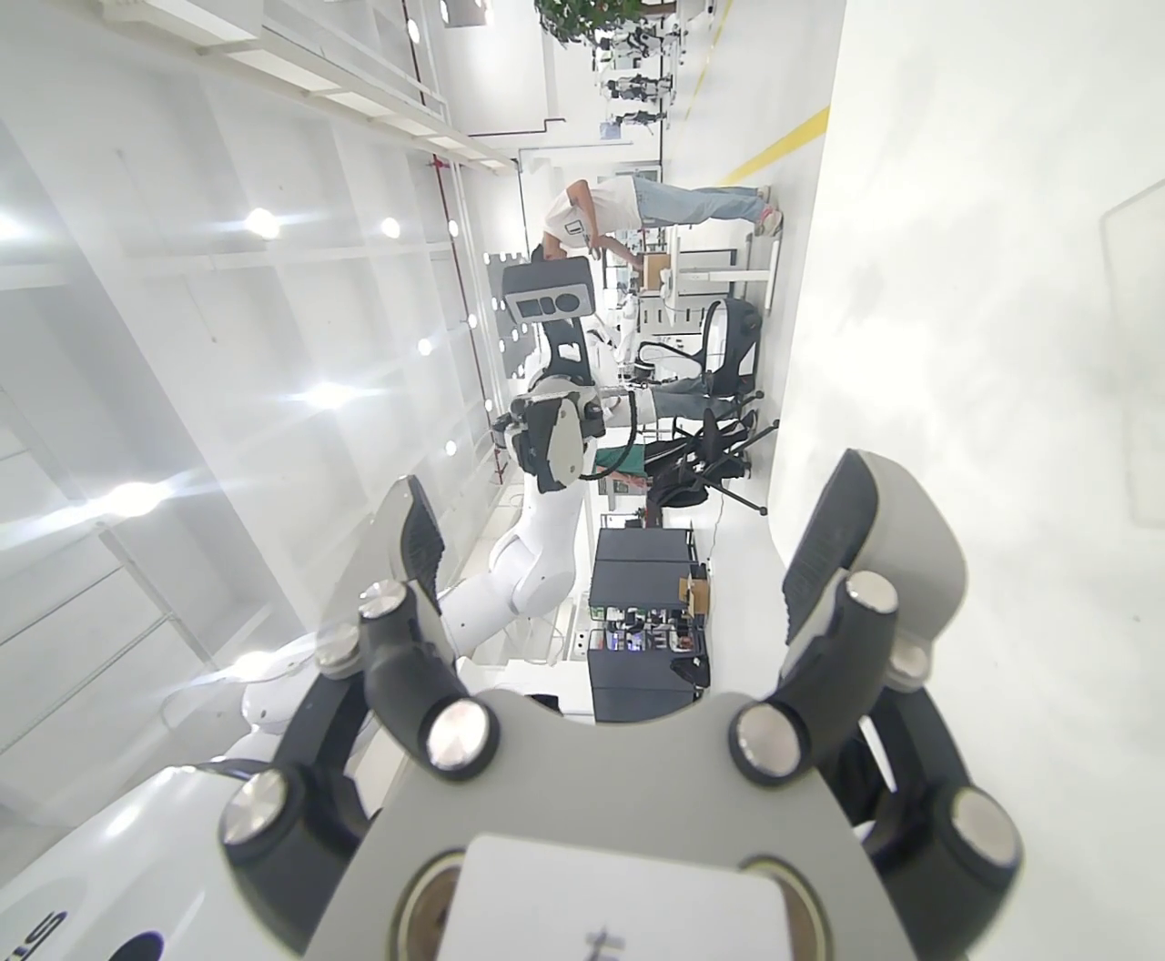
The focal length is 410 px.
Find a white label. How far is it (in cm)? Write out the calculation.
Pixel: (528, 899)
Edge pixels: (454, 897), (782, 897)
Apparent size = 782 - 454 = 328 px
True size ~ 3.5 cm
Depth = focal length * true size / apparent size = 410 * 3.5 / 328 = 4.4 cm
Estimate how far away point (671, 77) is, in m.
4.912
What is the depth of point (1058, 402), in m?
0.168
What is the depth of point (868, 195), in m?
0.313
